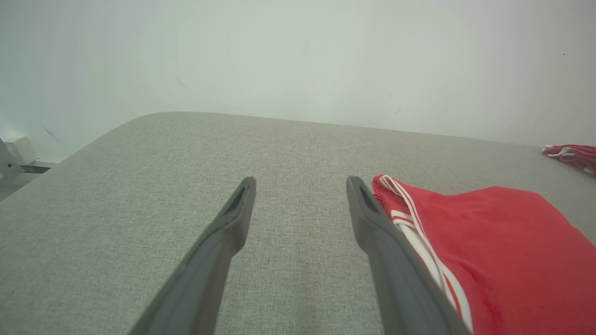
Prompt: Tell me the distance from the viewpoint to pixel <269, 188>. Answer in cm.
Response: 26.0 cm.

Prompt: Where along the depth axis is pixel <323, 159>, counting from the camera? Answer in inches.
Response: 12.6 in.

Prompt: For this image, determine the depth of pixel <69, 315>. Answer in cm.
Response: 14.8 cm.

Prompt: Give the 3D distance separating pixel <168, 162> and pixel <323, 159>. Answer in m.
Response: 0.208 m.

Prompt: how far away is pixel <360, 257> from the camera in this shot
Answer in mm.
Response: 201 mm.

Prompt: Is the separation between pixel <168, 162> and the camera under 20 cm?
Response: Nope.

